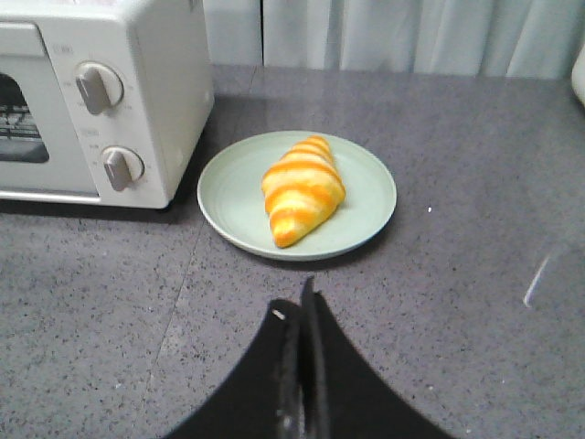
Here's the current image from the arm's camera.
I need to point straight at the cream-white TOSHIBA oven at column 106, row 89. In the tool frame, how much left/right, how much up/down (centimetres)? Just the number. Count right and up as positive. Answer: -14.0, 3.6
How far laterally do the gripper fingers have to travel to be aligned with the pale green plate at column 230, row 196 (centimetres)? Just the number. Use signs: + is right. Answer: -6.7
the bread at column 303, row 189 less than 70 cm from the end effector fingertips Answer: yes
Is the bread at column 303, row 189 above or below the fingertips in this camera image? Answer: above
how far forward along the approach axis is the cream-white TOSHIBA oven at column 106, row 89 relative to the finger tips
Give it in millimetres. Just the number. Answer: 244
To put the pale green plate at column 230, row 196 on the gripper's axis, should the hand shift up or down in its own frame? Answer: down
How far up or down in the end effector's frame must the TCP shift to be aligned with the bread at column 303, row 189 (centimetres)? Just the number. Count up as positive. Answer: -5.9
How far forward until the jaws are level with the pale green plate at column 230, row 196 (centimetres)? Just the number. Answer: 34.3
